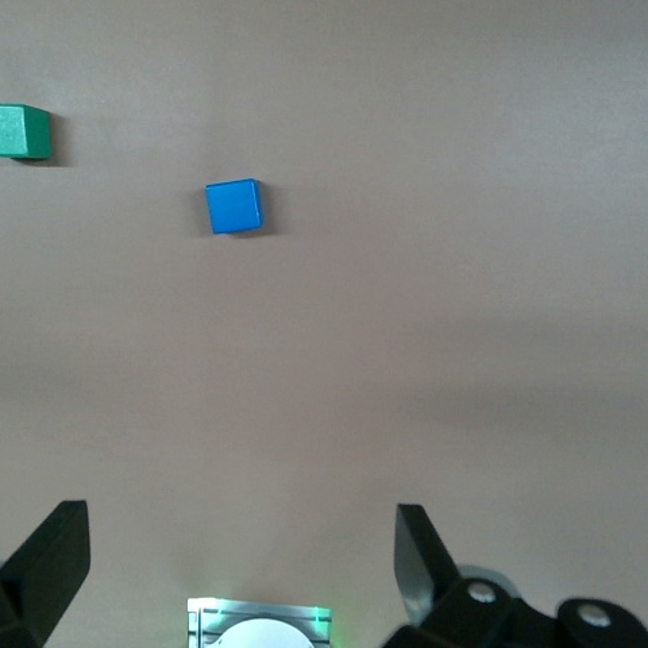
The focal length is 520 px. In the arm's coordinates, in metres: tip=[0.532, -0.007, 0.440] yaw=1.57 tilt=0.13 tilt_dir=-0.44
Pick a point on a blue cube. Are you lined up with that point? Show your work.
Blue cube: at (232, 201)
Spot straight below the gripper: (290, 289)
Error right in the image ≈ -0.055 m
Error up in the image ≈ 0.098 m
Image right, in the arm's axes = (cos(yaw), sin(yaw)) = (cos(1.57), sin(1.57)) = (0.001, 1.000)
Image up, in the arm's axes = (-sin(yaw), cos(yaw)) = (-1.000, 0.001)
Move = error right × image right + error up × image up = -0.055 × (0.001, 1.000) + 0.098 × (-1.000, 0.001) = (-0.098, -0.055) m
Target = tip + move = (0.532, -0.007) + (-0.098, -0.055) = (0.434, -0.062) m
Distance to move = √((-0.098)² + (-0.055)²) = 0.112 m
Lined up (within 0.02 m)? 0.112 ≥ 0.02, so no
